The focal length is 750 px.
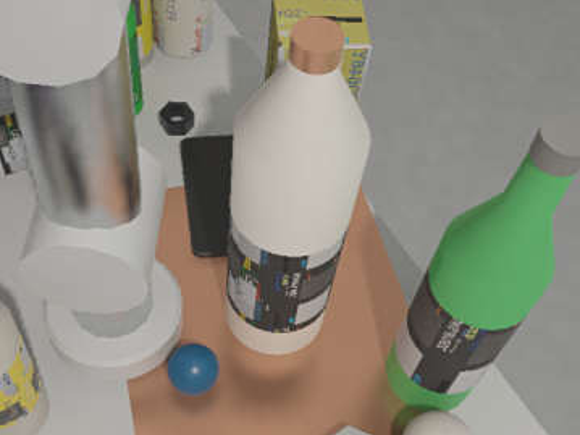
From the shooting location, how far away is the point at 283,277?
0.541 m

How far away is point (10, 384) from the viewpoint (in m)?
0.506

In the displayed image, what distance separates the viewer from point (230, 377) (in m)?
0.627

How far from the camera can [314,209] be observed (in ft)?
1.567

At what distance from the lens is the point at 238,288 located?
586 millimetres

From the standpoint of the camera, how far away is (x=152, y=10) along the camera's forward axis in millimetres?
821

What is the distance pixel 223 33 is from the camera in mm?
882
